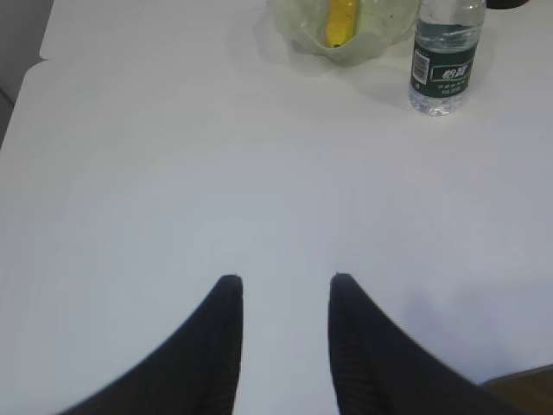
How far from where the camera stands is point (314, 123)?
49.1cm

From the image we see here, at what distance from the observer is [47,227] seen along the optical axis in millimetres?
458

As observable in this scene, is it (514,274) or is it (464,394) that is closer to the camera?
(464,394)

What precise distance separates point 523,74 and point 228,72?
14.04 inches

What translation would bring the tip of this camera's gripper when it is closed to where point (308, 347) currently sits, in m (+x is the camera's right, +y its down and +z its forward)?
(0.023, 0.091, 0.218)

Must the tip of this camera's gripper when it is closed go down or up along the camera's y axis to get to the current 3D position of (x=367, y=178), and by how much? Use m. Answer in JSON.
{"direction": "up", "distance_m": 0.047}

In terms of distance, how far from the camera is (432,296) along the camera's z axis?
34.8 cm

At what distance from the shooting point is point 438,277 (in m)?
0.36

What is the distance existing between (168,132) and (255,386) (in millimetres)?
317

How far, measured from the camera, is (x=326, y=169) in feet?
1.46

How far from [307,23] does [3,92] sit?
54.8 cm

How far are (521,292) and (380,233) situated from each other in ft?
0.39

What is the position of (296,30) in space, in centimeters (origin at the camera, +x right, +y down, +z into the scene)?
(2.6, -22.2, 58.1)

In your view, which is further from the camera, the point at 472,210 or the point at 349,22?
the point at 349,22

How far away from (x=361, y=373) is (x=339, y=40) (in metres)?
0.50

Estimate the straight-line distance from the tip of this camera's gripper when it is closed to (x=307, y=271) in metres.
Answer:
0.26

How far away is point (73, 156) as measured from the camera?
522 mm

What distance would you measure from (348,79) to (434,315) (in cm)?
30.6

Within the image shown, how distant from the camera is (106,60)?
64.1 cm

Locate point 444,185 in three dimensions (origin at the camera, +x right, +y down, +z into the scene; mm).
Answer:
(161, -8, 410)

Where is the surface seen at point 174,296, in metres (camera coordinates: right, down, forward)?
(-0.093, 0.092, 0.385)

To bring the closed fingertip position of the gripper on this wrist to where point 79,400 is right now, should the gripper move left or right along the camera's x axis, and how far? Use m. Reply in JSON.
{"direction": "left", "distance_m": 0.160}

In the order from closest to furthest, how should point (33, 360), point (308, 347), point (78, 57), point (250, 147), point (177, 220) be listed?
point (308, 347) → point (33, 360) → point (177, 220) → point (250, 147) → point (78, 57)

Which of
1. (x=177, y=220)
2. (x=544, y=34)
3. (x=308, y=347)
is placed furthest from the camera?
(x=544, y=34)

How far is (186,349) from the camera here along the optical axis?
8.1 cm

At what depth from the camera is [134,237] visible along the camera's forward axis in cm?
43.3

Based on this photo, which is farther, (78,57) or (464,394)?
(78,57)
